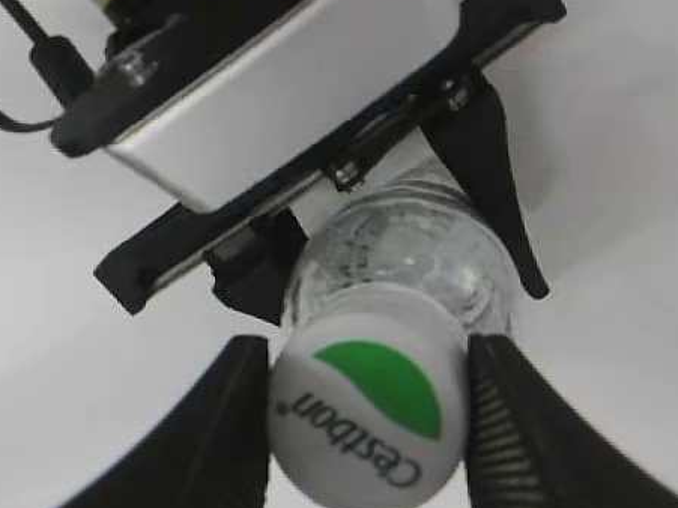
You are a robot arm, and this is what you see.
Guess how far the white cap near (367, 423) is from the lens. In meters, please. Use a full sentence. Relative to the camera, the white cap near (367, 423) sits at a depth of 0.11 meters.
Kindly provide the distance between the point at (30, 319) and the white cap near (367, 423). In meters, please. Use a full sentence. A straight line from the point at (30, 319) to the white cap near (367, 423) would be 0.25 meters long.
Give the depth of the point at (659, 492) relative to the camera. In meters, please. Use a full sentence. Relative to the camera, the point at (659, 492) sits at a depth of 0.08 meters.
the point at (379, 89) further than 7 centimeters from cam Yes.
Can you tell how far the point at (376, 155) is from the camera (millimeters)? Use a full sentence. Along the camera's viewing axis, the point at (376, 155) is 218 millimeters out.
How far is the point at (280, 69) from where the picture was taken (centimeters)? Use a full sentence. Measured from the camera, the point at (280, 69) is 14 centimeters away.
